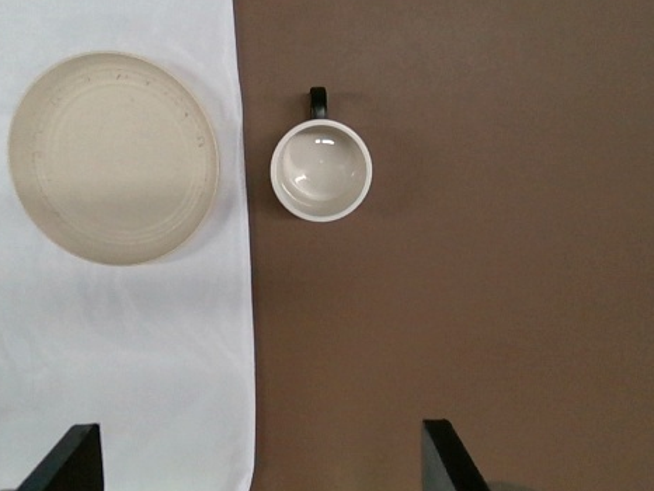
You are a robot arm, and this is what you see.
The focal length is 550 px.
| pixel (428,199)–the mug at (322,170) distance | 0.12 meters |
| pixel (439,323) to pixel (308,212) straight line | 0.20 meters |
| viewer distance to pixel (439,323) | 0.63 meters |
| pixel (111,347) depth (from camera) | 0.63 meters |
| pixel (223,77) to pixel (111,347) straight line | 0.34 meters |
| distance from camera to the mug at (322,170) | 0.58 meters |
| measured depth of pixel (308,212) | 0.57 meters |
